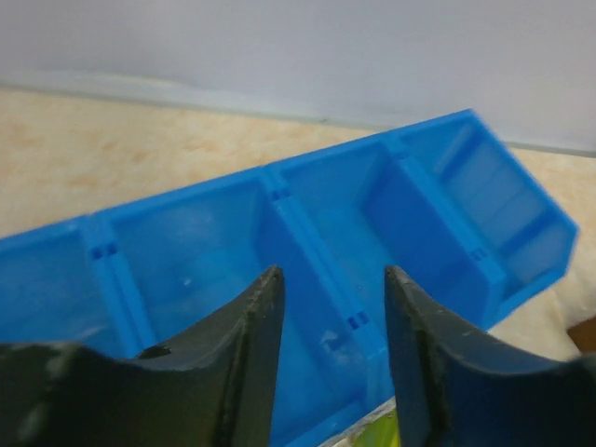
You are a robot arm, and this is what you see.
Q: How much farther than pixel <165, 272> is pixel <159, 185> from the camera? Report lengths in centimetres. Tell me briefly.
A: 7.4cm more distance.
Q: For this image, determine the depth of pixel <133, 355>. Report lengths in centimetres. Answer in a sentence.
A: Its depth is about 28.0cm.
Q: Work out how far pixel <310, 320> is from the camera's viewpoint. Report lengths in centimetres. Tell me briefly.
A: Roughly 38.0cm.
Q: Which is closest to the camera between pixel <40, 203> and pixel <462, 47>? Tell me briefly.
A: pixel <40, 203>
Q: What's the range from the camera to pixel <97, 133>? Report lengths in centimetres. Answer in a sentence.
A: It's roughly 51.4cm from the lens.
